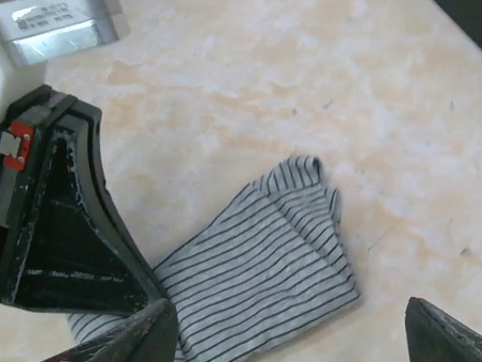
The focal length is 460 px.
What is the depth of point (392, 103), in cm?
34.3
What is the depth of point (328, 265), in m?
0.274
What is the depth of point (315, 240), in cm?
28.4
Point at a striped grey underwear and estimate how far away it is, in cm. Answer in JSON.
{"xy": [255, 279], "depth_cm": 28.1}
